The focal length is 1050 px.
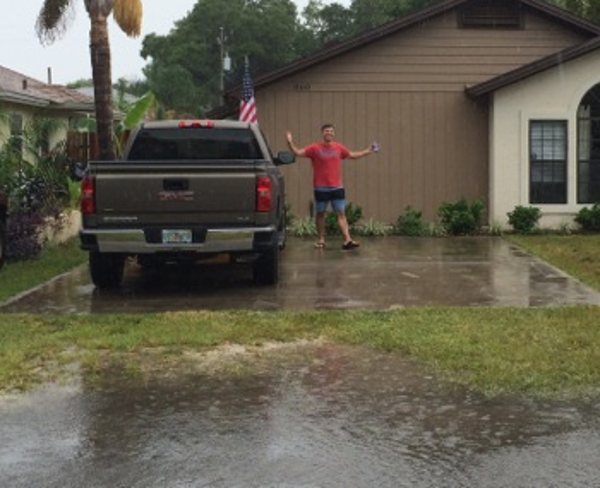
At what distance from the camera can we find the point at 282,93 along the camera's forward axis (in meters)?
18.8

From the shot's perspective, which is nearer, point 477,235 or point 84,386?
point 84,386

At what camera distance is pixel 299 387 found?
689 cm

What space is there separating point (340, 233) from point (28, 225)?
5479 millimetres

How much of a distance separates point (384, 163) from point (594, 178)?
3717 millimetres

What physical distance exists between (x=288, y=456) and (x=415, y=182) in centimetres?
1379

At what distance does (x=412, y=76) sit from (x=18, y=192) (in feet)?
23.5

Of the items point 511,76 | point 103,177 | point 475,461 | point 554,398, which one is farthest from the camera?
point 511,76

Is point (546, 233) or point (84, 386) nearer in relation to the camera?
point (84, 386)

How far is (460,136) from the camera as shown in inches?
744

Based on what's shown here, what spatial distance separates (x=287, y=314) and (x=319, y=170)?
5346mm

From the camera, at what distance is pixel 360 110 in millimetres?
18823

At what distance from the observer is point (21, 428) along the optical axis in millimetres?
6043

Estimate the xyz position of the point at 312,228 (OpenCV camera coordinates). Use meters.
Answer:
(0.22, -0.27, 17.97)

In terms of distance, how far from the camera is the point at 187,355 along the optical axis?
7932mm

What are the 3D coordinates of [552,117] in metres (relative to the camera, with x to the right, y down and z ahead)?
(4.41, -2.21, 18.00)

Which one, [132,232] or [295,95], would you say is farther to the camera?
[295,95]

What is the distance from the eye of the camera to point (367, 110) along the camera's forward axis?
1882 centimetres

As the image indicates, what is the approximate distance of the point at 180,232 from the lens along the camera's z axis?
10624 mm

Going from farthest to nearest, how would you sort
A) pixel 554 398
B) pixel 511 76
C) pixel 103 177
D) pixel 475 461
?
pixel 511 76 → pixel 103 177 → pixel 554 398 → pixel 475 461

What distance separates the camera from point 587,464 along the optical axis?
5.20m

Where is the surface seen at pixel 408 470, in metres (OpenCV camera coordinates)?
(0.53, 1.10, 5.17)

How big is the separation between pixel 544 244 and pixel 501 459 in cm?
1123
